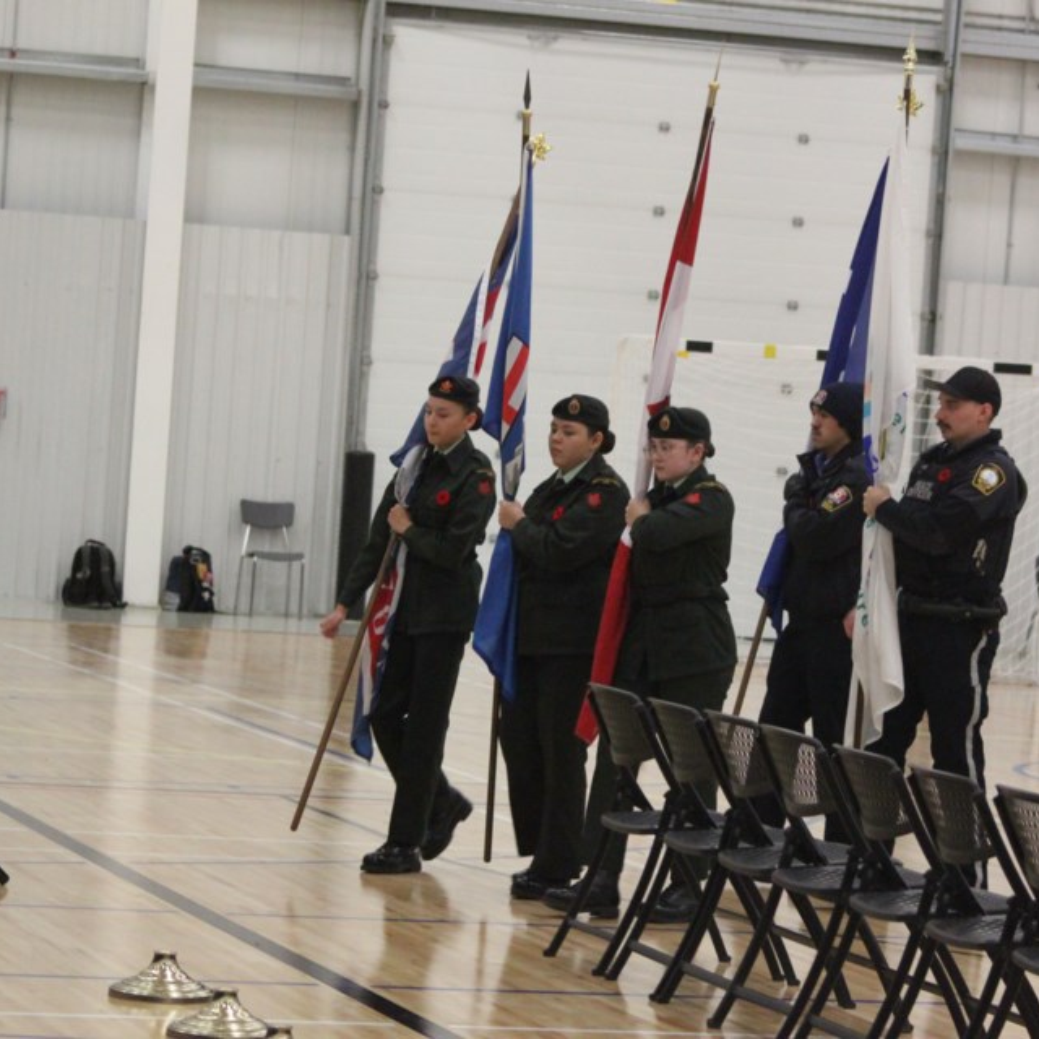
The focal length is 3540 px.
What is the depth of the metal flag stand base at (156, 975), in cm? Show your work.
Edges: (108, 988), (215, 993)
True span ≈ 26.6 cm
Apparent span = sqrt((215 - 108)^2 + (993 - 988)^2) = 107 px
Depth = focal length * true span / apparent span = 3540 * 26.6 / 107 = 880.0 cm
